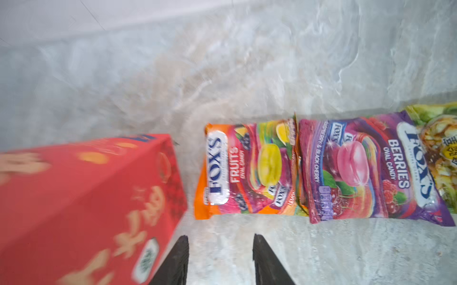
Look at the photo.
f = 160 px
Told to pick the object farther left in the photo, which should the robot choose: the purple packet at pixel (366, 170) or the orange packet at pixel (247, 170)?
the orange packet
In the picture, is moving to the purple packet at pixel (366, 170) from the centre a move towards or away from the left edge?
away from
